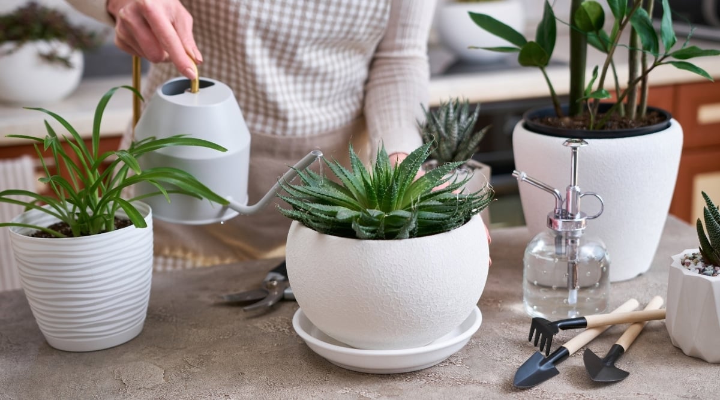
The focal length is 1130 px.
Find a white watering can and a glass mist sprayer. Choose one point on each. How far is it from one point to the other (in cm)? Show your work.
White watering can: pixel (202, 162), depth ≈ 124.2 cm
Glass mist sprayer: pixel (566, 254), depth ≈ 126.2 cm
Gap across the image ≈ 41.7 cm
Depth gap = 126.2 - 124.2 = 2.0 cm
Straight-line distance = √(gap across the image² + depth gap²) = √(41.7² + 2.0²) = 41.7 cm
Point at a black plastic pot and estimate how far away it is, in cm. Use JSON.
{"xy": [589, 132], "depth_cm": 131.9}
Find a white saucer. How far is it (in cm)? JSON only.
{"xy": [386, 357], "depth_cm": 110.7}
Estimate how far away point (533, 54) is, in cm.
133.5
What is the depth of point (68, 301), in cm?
118.9
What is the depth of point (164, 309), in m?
1.324
